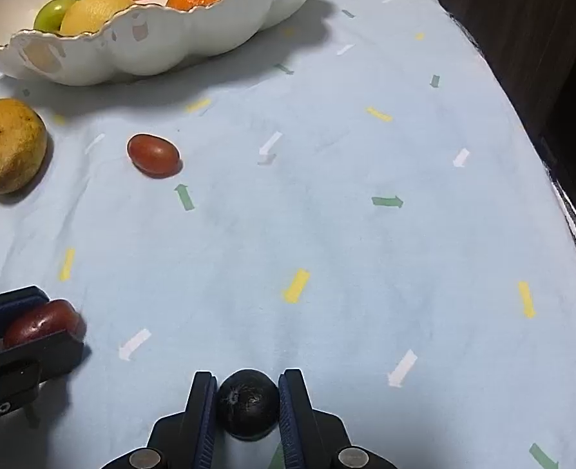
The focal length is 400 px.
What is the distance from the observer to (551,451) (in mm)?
104

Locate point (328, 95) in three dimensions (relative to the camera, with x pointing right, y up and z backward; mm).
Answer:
(24, 78, -213)

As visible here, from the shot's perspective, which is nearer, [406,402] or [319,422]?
[319,422]

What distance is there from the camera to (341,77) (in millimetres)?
224

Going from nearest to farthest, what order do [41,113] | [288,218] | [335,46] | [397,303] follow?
1. [397,303]
2. [288,218]
3. [41,113]
4. [335,46]

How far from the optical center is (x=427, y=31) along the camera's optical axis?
0.866 ft

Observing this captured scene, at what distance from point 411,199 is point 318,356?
8.1 cm

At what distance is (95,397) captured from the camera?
0.117 meters

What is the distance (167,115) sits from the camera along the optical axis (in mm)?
205

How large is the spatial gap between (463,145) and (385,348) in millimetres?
118

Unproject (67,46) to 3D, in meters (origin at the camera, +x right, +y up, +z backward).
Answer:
(-0.110, 0.101, -0.167)

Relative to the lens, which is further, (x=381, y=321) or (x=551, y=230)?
(x=551, y=230)

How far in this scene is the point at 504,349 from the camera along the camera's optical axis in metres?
0.128

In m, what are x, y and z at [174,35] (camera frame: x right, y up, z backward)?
(-0.055, 0.104, -0.181)

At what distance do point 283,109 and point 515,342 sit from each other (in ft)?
0.512

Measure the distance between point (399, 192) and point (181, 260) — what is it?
0.318 feet

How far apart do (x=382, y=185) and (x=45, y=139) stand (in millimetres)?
176

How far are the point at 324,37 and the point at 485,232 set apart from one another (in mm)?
178

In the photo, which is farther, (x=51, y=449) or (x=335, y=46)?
(x=335, y=46)

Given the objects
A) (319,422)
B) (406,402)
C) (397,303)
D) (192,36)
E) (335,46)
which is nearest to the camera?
(319,422)

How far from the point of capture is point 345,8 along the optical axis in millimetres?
291

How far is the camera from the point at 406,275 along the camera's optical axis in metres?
0.146

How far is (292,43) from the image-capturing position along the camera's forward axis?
0.250m
